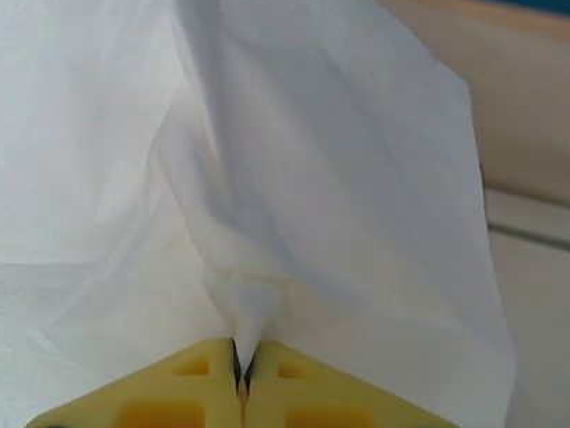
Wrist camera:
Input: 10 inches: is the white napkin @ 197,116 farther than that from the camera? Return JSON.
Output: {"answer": false}
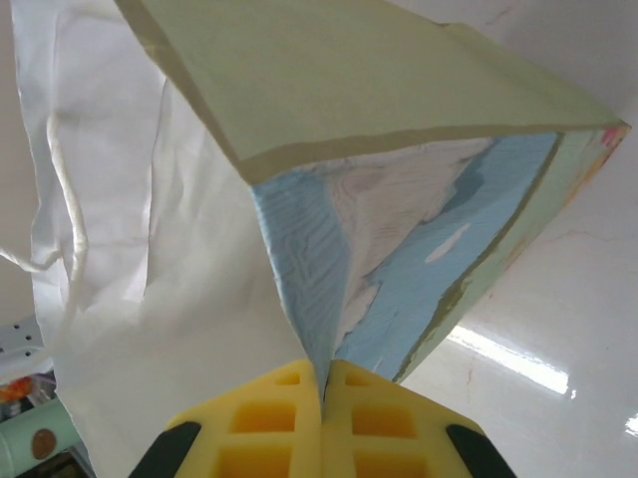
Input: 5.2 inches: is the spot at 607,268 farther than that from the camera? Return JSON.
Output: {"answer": true}
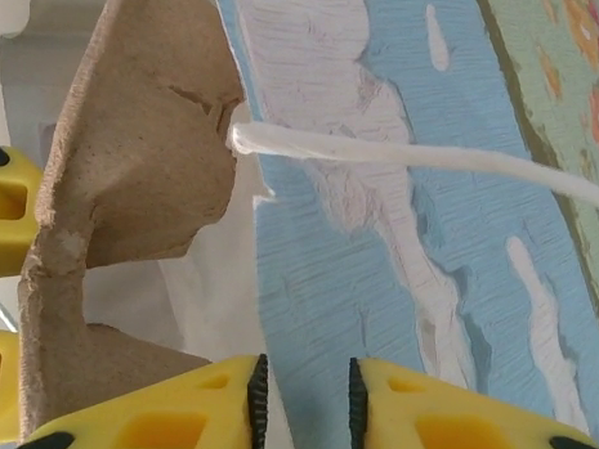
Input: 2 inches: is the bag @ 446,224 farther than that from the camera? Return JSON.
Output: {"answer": true}
